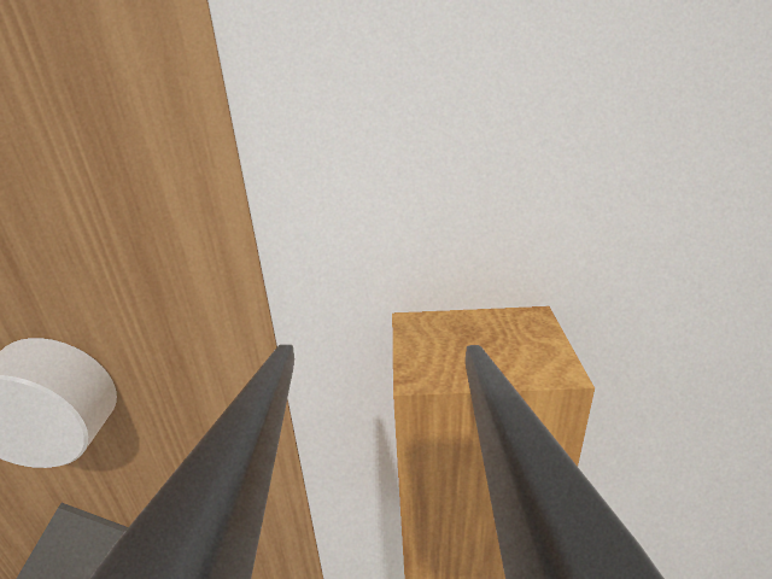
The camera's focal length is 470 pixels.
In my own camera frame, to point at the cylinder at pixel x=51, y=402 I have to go down.
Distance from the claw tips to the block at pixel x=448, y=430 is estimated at 6.4 centimetres.
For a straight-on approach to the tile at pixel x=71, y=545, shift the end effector 16.8 centimetres to the left and 18.6 centimetres down.
